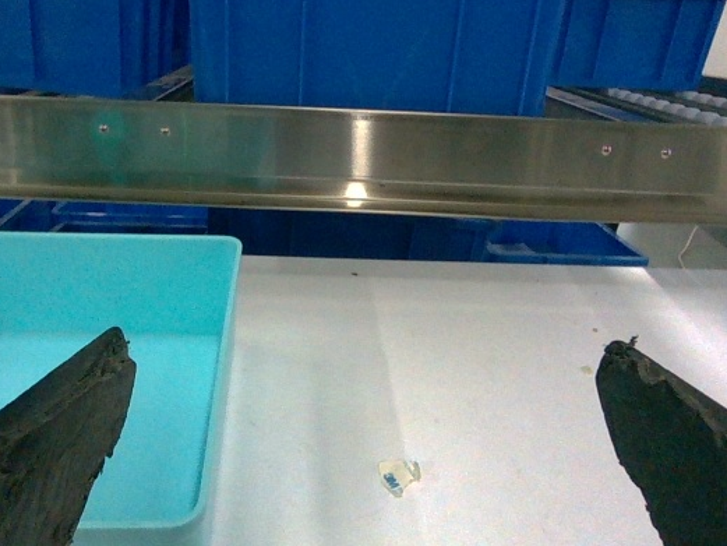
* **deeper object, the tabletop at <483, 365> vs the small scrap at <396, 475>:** tabletop
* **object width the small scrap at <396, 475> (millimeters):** 27
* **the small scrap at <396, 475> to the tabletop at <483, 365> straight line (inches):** 6
